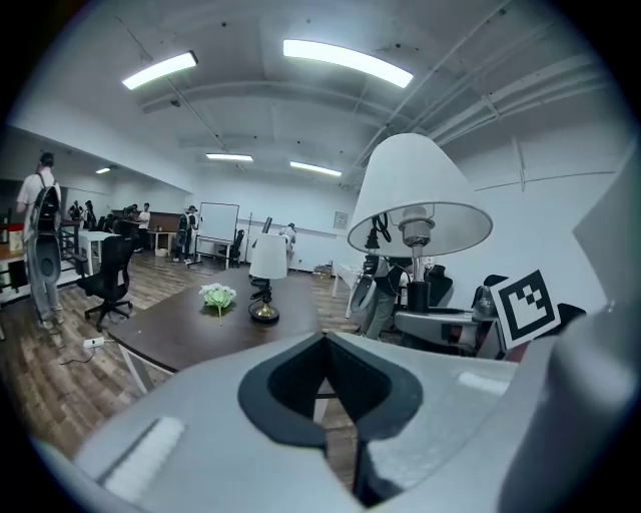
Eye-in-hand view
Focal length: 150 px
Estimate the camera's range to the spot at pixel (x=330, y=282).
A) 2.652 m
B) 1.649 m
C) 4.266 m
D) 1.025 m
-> C)
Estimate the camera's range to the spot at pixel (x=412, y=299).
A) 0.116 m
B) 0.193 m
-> B)
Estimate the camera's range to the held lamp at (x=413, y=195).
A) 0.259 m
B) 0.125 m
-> B)
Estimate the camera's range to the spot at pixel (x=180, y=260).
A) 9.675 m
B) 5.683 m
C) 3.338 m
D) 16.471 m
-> C)
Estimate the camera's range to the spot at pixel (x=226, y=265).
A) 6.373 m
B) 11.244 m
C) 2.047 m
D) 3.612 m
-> D)
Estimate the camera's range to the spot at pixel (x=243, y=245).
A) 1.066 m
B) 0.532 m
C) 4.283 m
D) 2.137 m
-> C)
